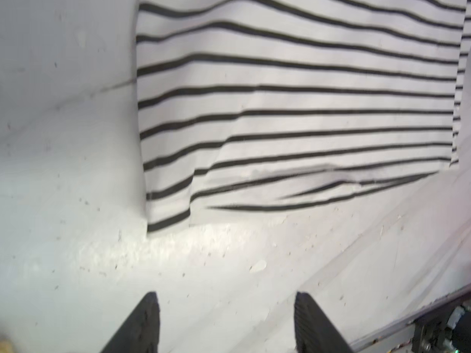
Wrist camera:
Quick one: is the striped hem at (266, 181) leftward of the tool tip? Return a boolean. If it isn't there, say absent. False
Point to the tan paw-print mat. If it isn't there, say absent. absent
